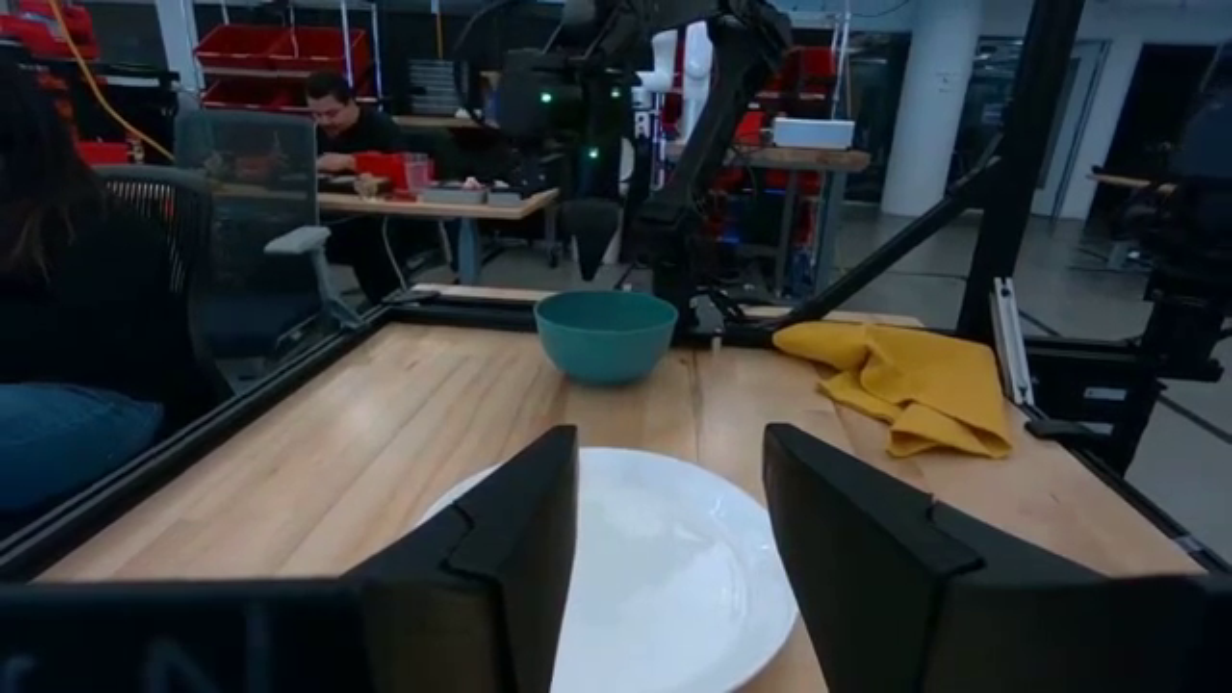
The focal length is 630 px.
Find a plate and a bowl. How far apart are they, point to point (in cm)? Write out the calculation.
Plate: at (682, 603), depth ≈ 36.2 cm
Bowl: at (605, 362), depth ≈ 62.7 cm
Offset in the image plane ≈ 14.6 cm
Depth offset = 62.7 − 36.2 = 26.5 cm
Straight-line distance = √(offset in the image plane² + depth offset²) = √(14.6² + 26.5²) = 30.3 cm
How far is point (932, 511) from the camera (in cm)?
7.3
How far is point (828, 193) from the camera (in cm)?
285.1
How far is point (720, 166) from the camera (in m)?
0.74
